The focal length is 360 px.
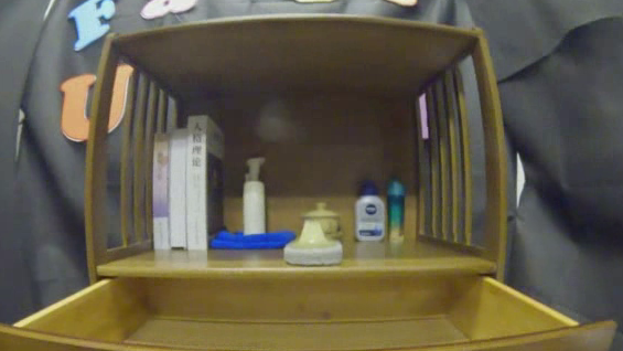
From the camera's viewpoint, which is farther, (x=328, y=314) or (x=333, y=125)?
(x=333, y=125)

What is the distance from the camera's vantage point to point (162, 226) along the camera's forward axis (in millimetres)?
597

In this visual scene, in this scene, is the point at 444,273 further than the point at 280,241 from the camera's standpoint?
No

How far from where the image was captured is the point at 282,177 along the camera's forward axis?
30.16 inches

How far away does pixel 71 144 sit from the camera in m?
1.027

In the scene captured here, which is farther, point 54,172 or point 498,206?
point 54,172

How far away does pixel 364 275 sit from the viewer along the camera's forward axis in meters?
0.401

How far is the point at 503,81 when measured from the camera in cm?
105.9

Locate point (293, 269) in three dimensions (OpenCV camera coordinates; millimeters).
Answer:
(-21, 126, 403)

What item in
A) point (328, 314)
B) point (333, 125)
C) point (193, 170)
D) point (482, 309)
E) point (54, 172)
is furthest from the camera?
point (54, 172)

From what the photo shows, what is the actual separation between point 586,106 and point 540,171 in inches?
11.57

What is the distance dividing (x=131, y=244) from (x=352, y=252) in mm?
360

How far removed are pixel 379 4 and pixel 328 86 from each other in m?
0.784

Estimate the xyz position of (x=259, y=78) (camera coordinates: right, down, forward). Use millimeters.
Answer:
(-99, -224, 678)

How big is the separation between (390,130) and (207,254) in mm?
501

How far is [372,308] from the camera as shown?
0.500 m

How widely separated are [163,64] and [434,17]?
1.093m

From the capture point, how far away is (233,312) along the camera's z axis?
0.493m

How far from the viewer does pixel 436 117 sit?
25.41 inches

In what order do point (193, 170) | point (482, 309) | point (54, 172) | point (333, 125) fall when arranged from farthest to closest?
point (54, 172) → point (333, 125) → point (193, 170) → point (482, 309)

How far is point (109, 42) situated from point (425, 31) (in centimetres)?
45.9

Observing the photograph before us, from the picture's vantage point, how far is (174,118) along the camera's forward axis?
0.750 m

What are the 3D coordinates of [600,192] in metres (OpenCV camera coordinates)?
(0.703, -0.004, 0.652)
